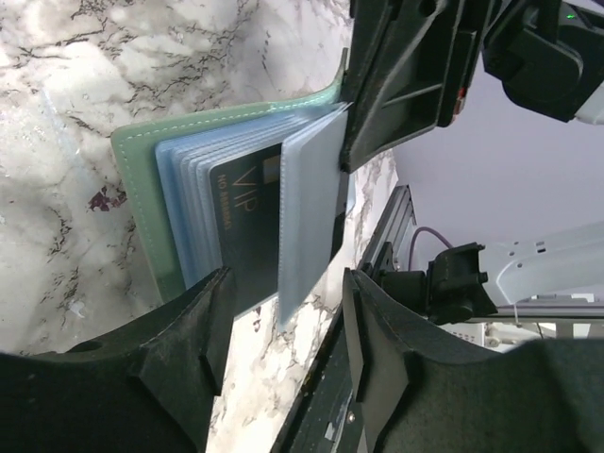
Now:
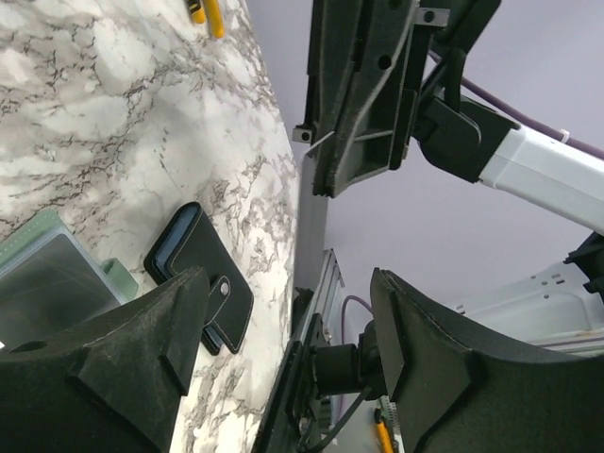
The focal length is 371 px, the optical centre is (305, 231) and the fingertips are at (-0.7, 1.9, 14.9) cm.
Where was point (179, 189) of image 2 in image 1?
[277, 92]
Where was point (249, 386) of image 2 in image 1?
[325, 287]
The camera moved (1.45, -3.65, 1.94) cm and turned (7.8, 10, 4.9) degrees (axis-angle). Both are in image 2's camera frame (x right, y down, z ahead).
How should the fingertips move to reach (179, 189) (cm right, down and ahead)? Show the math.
Match in image 1: (277, 92)
Lens distortion: small
Without the rotation = (277, 92) rotated by (-7.8, -10, -4.9) degrees = (203, 149)
Shift in y = 149 - 189 = -40 px
Pixels from centre = 149 - 231 = -82 px
Depth = (focal length × move down - pixels from centre × move ahead) / shift = (371 × (-3.65) - (-82) × 1.94) / (-40) = (-1354.15 - (-159.08)) / (-40) = -1195.07 / (-40) = 29.9 cm
Right of the camera = (x - centre x) × depth / focal length = (179 - 305) × 29.9 / 371 = -10.2 cm
Down from the camera = (y - centre y) × depth / focal length = (189 - 231) × 29.9 / 371 = -3.4 cm
Offset = (right, down, depth) - fingertips = (-10.2, -3.4, 29.9) - (-0.7, 1.9, 14.9) = (-9.5, -5.3, 15.0) cm
Between the fingers? no
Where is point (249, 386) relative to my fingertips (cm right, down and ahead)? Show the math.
Match in image 1: (325, 287)
Lens distortion: small
Without the rotation = (325, 287) rotated by (-7.8, -10, -4.9) degrees = (267, 341)
Shift in y = 341 - 386 = -45 px
Pixels from centre = 341 - 231 = 110 px
Depth = (focal length × move down - pixels from centre × move ahead) / shift = (371 × (-3.65) - 110 × 1.94) / (-45) = (-1354.15 - 213.4) / (-45) = -1567.55 / (-45) = 34.8 cm
Right of the camera = (x - centre x) × depth / focal length = (249 - 305) × 34.8 / 371 = -5.3 cm
Down from the camera = (y - centre y) × depth / focal length = (386 - 231) × 34.8 / 371 = 14.5 cm
Offset = (right, down, depth) - fingertips = (-5.3, 14.5, 34.8) - (-0.7, 1.9, 14.9) = (-4.6, 12.6, 19.9) cm
Between the fingers? no
